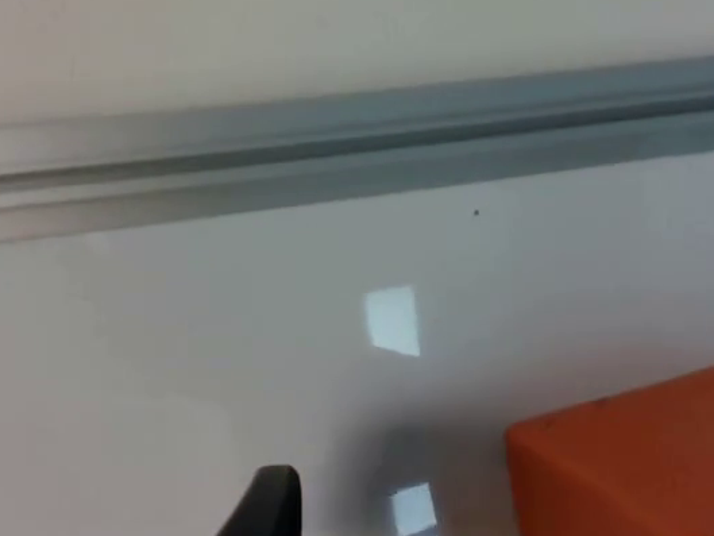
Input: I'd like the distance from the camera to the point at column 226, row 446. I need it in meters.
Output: 0.143 meters.
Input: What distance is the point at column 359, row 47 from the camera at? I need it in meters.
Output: 0.148 meters.
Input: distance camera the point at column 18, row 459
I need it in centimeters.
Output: 13.5 centimeters.
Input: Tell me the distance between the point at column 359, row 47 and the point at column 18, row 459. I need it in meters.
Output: 0.091 meters.
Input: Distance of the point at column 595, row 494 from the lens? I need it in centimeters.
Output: 12.3 centimeters.
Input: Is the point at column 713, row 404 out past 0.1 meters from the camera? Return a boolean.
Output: True
